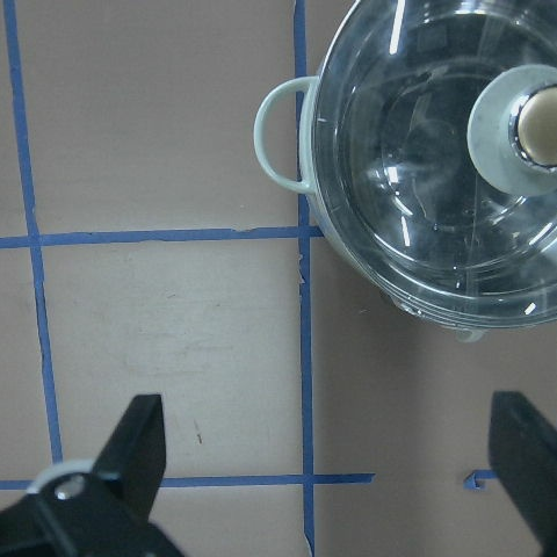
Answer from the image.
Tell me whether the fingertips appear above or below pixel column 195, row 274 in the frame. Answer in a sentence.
In the frame, the fingertips are below pixel column 195, row 274.
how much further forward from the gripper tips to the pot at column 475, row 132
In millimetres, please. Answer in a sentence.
In the gripper's forward direction, the gap from the tips to the pot at column 475, row 132 measures 159 millimetres.
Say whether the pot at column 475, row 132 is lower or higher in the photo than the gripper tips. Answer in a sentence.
In the photo, the pot at column 475, row 132 appears higher than the gripper tips.
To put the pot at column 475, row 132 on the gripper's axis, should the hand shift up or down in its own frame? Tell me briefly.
The gripper should go up.
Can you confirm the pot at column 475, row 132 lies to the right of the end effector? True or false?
True.
